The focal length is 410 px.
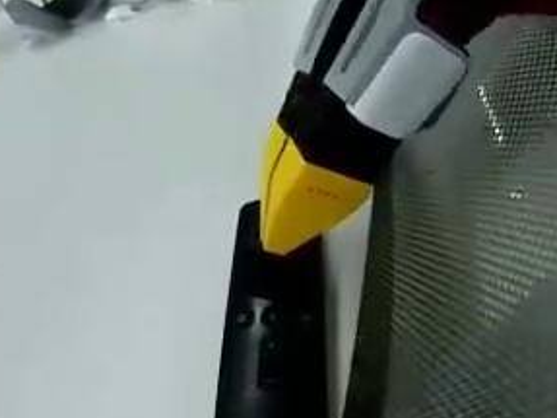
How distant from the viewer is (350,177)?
0.412ft

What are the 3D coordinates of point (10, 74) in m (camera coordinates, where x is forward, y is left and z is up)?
(0.412, 0.326, 0.182)

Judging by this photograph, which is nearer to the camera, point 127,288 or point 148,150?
point 127,288

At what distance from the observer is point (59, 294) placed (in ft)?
0.546

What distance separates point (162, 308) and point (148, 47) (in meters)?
0.343

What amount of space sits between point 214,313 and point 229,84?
0.215 m

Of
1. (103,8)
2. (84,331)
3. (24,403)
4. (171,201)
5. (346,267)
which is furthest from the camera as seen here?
(103,8)

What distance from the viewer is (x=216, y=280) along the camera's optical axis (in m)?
0.172

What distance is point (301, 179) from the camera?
12.8cm

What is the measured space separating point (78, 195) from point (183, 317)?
11.3cm

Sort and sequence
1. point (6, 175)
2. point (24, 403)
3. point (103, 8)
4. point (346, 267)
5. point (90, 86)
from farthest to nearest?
point (103, 8)
point (90, 86)
point (6, 175)
point (346, 267)
point (24, 403)

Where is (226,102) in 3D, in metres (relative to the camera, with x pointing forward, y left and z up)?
(0.295, 0.038, 0.080)

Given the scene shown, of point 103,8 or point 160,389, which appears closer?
point 160,389

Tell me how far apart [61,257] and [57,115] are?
17.5 centimetres

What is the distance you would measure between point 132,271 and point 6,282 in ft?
0.236

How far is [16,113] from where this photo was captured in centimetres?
31.9

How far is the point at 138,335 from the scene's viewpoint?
152mm

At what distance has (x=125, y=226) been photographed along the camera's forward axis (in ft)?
0.652

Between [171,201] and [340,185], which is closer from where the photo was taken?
[340,185]

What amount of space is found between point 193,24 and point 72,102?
0.213m

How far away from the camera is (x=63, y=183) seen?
0.230 m

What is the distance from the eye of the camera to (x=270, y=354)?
129 mm

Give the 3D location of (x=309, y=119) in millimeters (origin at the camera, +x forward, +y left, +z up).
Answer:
(122, -9, 27)
